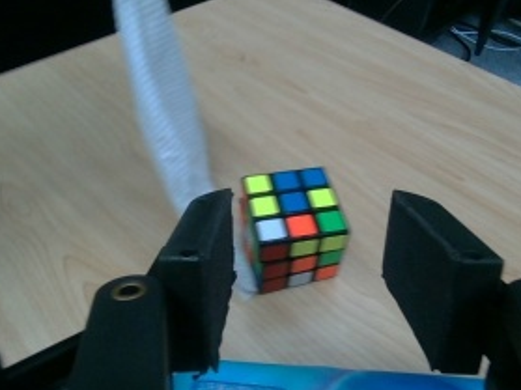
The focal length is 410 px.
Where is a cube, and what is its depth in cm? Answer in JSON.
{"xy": [295, 232], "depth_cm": 23.6}
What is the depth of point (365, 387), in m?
0.172
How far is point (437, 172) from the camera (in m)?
0.357
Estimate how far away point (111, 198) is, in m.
0.320
